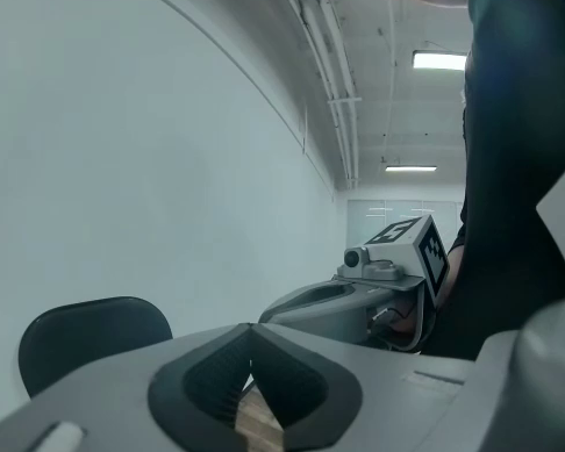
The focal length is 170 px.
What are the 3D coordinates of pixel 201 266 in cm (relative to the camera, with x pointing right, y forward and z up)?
(-31.7, 63.2, -16.1)

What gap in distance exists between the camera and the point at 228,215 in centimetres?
78.8

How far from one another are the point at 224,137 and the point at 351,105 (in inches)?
70.85

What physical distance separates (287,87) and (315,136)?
37.08 inches

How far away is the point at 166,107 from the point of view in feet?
1.538

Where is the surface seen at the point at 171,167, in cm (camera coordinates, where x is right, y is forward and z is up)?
(-36.9, 51.0, 20.7)

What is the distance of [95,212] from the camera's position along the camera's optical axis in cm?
29.6

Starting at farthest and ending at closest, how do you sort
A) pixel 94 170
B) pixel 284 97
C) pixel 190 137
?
pixel 284 97 → pixel 190 137 → pixel 94 170

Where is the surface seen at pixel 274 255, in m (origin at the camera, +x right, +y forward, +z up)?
(-0.052, 1.251, -0.208)

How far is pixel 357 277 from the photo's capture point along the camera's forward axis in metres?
0.188

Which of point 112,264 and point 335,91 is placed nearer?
point 112,264

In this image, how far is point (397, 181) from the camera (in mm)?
4616

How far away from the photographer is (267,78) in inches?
45.01

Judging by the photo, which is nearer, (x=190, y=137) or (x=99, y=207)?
(x=99, y=207)

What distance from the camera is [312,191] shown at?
217.5 centimetres

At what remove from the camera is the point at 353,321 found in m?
0.109

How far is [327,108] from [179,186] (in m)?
2.889

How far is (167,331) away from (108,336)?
0.651ft

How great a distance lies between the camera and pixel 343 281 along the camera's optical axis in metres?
0.193

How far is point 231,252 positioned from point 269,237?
38.8 centimetres

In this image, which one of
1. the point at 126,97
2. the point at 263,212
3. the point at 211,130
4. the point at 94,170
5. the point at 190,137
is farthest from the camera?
the point at 263,212

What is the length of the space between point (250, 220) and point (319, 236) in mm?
1770
